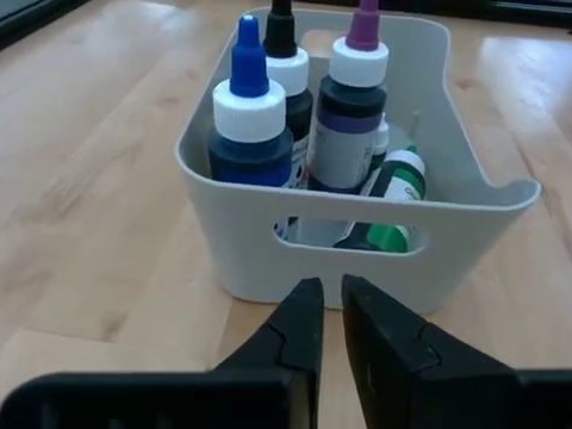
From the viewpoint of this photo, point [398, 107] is 296 mm away.
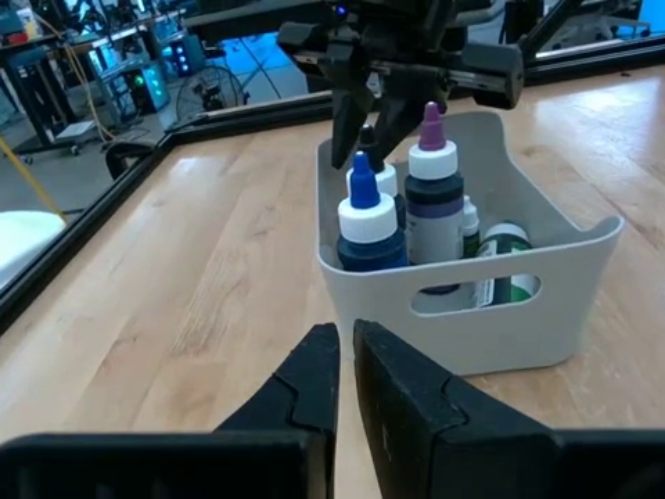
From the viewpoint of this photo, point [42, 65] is 3503 mm away.
